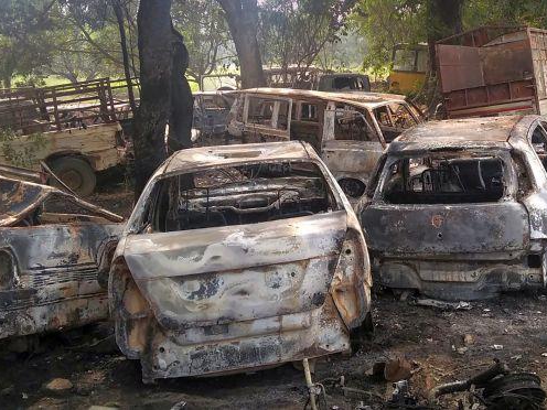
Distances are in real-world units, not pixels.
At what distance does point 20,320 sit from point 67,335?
2.38 ft

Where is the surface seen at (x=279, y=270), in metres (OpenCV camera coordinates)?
(0.04, 0.39, 4.00)

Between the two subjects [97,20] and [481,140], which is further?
[97,20]

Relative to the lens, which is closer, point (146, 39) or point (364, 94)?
point (146, 39)

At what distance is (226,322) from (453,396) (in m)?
1.41

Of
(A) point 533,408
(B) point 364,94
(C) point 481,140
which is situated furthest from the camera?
(B) point 364,94

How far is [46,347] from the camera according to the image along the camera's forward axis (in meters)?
5.28

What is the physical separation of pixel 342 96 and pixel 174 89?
2.58 m

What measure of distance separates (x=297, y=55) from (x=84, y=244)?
19.1 m

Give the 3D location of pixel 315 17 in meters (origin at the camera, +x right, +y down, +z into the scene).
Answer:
(1.33, -5.88, 21.12)

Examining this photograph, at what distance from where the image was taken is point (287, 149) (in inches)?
216

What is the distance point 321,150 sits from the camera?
388 inches

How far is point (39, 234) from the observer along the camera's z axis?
4.84 m

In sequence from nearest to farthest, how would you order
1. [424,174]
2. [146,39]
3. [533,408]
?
[533,408] < [424,174] < [146,39]

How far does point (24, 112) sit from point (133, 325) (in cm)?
866

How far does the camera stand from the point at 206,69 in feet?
107

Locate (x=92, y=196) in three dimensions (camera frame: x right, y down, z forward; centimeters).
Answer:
(-322, -15, 1201)

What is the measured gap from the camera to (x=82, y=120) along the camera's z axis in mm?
12170

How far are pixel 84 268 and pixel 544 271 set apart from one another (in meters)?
3.52

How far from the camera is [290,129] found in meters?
10.8

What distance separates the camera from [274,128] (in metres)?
11.1

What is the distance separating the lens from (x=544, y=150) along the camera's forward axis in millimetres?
6804

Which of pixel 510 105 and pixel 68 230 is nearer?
pixel 68 230
